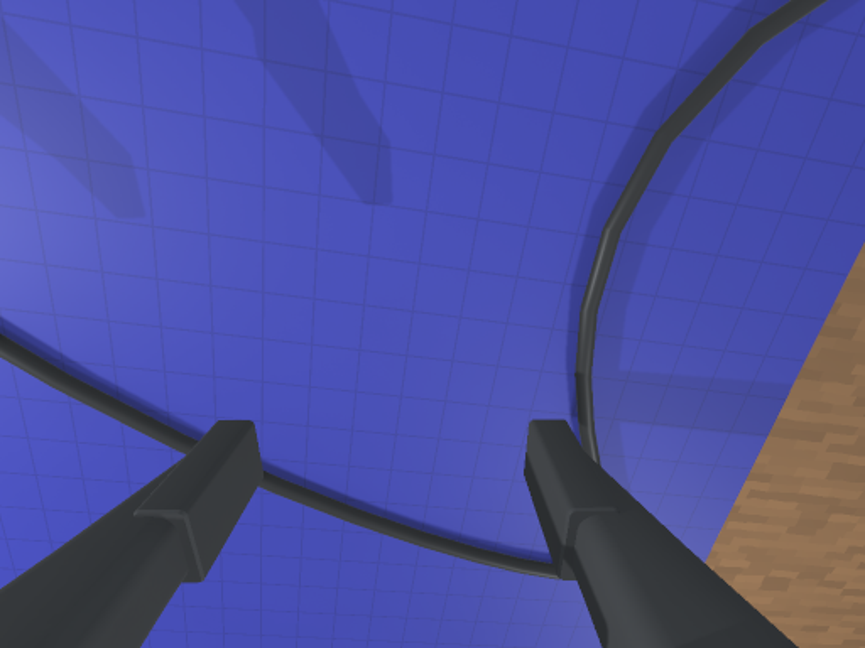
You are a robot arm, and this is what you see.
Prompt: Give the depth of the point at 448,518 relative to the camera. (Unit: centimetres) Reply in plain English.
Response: Somewhere near 18.4 cm.

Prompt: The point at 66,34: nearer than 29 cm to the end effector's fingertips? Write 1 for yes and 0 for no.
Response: 1

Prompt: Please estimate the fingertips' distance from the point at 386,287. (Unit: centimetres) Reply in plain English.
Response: Roughly 6.3 cm.

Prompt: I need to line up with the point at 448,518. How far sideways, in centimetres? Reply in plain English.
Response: It comes to 1.9 cm to the right.

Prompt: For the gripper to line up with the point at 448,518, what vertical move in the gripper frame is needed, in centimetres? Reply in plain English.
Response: Should be 8.2 cm down.

